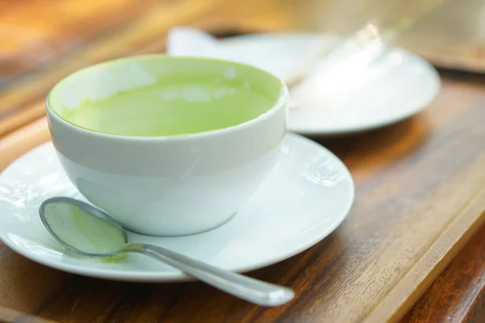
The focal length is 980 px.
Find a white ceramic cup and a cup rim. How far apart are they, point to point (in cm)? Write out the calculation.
White ceramic cup: pixel (166, 161), depth ≈ 41.5 cm
Cup rim: pixel (181, 136), depth ≈ 41.1 cm
Gap across the image ≈ 1.2 cm
Depth gap = 41.5 - 41.1 = 0.4 cm
Distance = √(gap across the image² + depth gap²) = √(1.2² + 0.4²) = 1.3 cm
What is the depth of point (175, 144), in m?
0.411
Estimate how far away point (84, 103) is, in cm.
47.7
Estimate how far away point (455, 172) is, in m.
0.536
